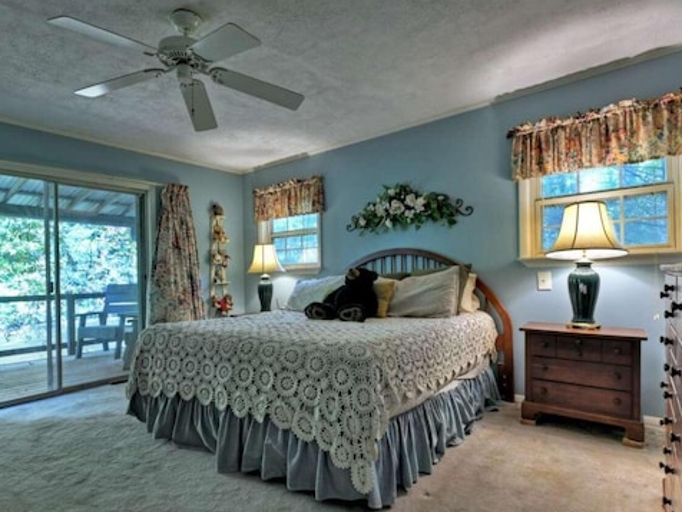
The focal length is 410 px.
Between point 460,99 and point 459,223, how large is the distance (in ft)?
3.36

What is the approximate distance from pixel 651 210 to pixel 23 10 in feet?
13.1

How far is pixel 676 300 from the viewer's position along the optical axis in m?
1.45

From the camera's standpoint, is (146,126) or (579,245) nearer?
(579,245)

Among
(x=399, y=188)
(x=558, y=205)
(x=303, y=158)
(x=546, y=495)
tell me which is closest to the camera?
(x=546, y=495)

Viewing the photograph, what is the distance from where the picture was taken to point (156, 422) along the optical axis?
2552 millimetres

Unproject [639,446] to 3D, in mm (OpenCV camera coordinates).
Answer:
(1758, 1138, 2545)

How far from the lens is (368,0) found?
7.08ft

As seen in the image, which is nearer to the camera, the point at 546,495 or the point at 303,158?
the point at 546,495

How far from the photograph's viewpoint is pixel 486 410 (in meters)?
3.18

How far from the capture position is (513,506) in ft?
6.25

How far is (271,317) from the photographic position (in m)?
3.21

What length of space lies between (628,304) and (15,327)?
507cm

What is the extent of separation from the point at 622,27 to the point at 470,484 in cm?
271

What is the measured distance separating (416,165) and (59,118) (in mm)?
3295

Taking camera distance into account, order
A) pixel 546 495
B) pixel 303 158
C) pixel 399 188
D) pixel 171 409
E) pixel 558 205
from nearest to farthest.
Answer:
pixel 546 495
pixel 171 409
pixel 558 205
pixel 399 188
pixel 303 158

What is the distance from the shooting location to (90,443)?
8.24 ft

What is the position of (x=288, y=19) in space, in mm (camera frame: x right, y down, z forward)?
(-299, -1296, 2266)

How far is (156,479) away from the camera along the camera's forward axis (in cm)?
207

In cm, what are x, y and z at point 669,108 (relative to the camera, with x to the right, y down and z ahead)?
(207, -93, 283)

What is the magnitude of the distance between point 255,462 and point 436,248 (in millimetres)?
2491

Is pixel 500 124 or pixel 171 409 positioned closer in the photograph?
pixel 171 409

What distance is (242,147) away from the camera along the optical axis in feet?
14.7
